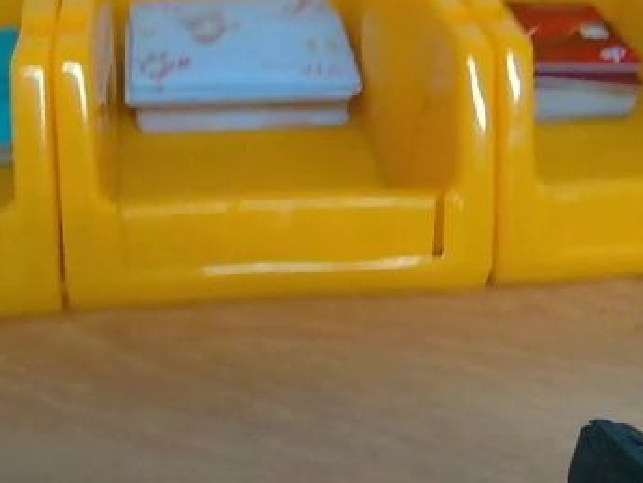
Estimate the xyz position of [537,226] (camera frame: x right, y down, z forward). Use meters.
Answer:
(0.060, -0.004, 0.214)

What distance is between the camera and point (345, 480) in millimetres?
197

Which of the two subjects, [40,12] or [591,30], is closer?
[40,12]

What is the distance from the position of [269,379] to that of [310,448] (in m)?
0.024

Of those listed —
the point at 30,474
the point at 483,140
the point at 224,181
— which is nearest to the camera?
the point at 30,474

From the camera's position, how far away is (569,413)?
220 millimetres

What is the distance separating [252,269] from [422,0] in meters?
0.099

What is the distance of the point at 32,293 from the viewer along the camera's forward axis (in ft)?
0.614

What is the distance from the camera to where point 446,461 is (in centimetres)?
20.5

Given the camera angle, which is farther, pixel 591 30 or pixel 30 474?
pixel 591 30

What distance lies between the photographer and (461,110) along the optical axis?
20.6 centimetres

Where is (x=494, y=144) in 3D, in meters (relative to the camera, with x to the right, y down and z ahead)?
(0.047, -0.027, 0.207)

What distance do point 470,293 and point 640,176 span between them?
98 mm

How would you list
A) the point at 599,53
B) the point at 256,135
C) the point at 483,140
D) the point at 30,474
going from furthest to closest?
the point at 599,53 > the point at 256,135 > the point at 483,140 > the point at 30,474

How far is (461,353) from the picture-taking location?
0.754ft

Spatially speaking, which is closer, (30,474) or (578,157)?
(30,474)

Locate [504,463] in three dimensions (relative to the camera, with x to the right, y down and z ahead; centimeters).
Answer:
(4.8, 5.9, 20.6)

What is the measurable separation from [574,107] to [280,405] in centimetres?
18.2

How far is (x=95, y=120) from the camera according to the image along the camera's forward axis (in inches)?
7.35

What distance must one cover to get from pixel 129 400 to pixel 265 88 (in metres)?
0.125

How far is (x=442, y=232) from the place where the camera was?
20.8 cm

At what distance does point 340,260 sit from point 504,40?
2.97 inches

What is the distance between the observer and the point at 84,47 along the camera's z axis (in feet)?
0.605
